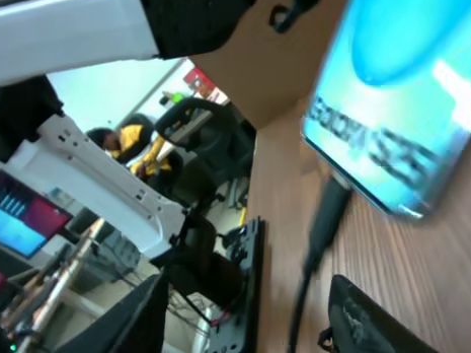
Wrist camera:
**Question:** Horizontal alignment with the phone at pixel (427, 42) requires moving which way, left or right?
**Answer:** Aligning the TCP with the phone at pixel (427, 42) requires a shift to the right.

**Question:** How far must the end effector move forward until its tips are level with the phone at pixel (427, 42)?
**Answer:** Only counting the approach direction, the phone at pixel (427, 42) is forward of the fingertip plane by 0.7 cm.

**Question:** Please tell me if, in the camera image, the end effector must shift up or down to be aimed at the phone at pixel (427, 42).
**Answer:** For the jaws to point directly at the phone at pixel (427, 42), the camera frame direction is up.

